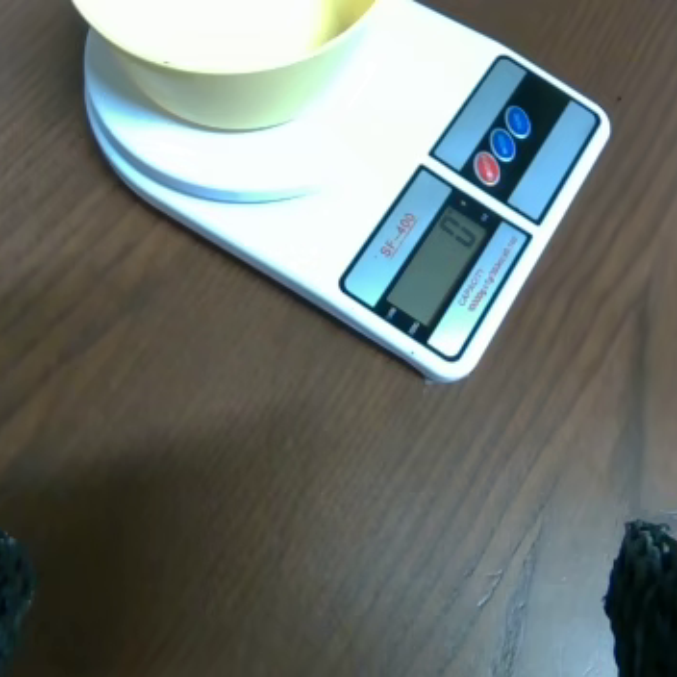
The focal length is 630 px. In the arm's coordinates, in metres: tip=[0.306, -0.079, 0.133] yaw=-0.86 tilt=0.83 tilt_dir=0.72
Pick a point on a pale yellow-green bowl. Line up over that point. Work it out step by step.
Pale yellow-green bowl: pixel (247, 97)
Spot straight below the gripper: (324, 582)
Gap right in the picture ≈ -0.029 m
Gap up in the picture ≈ 0.155 m
Picture right, in the arm's axes = (cos(yaw), sin(yaw)) = (cos(-0.86), sin(-0.86)) = (0.652, -0.758)
Picture up, in the arm's axes = (-sin(yaw), cos(yaw)) = (0.758, 0.652)
Move = gap right × picture right + gap up × picture up = -0.029 × (0.652, -0.758) + 0.155 × (0.758, 0.652) = (0.099, 0.123) m
Target = tip + move = (0.306, -0.079) + (0.099, 0.123) = (0.405, 0.044) m
Distance to move = √(0.099² + 0.123²) = 0.158 m
Lined up already (within 0.02 m)? 0.158 ≥ 0.02, so no
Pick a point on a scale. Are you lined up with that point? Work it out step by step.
Scale: pixel (391, 200)
Spot straight below the gripper: (324, 582)
Gap right in the picture ≈ 0.025 m
Gap up in the picture ≈ 0.146 m
Picture right, in the arm's axes = (cos(yaw), sin(yaw)) = (cos(-0.86), sin(-0.86)) = (0.652, -0.758)
Picture up, in the arm's axes = (-sin(yaw), cos(yaw)) = (0.758, 0.652)
Move = gap right × picture right + gap up × picture up = 0.025 × (0.652, -0.758) + 0.146 × (0.758, 0.652) = (0.127, 0.076) m
Target = tip + move = (0.306, -0.079) + (0.127, 0.076) = (0.433, -0.003) m
Distance to move = √(0.127² + 0.076²) = 0.148 m
Lined up (within 0.02 m)? 0.148 ≥ 0.02, so no
